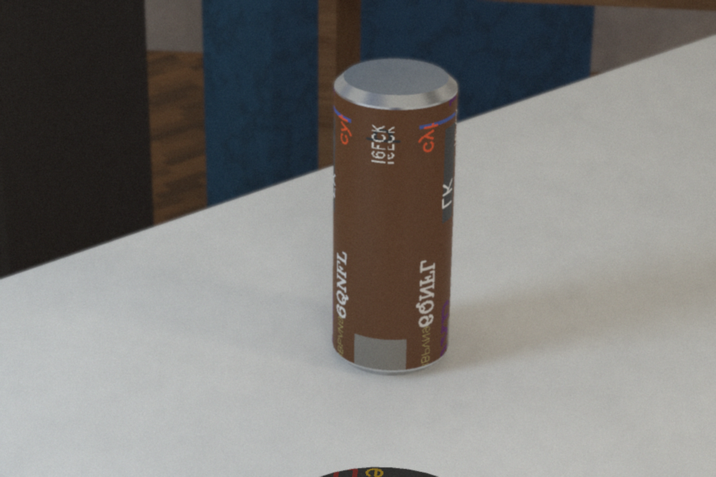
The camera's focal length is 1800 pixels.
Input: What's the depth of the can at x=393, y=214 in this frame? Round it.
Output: approximately 77 cm
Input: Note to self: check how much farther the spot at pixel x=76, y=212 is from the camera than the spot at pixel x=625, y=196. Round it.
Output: approximately 130 cm
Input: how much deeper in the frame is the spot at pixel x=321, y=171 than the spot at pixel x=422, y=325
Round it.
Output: approximately 22 cm
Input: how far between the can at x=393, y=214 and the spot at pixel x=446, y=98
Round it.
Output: approximately 5 cm
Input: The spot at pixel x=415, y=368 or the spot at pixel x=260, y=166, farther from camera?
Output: the spot at pixel x=260, y=166
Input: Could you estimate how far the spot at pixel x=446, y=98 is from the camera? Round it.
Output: approximately 76 cm
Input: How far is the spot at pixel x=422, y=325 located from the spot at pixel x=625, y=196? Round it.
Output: approximately 23 cm
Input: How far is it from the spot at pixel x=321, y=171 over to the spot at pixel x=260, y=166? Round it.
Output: approximately 146 cm
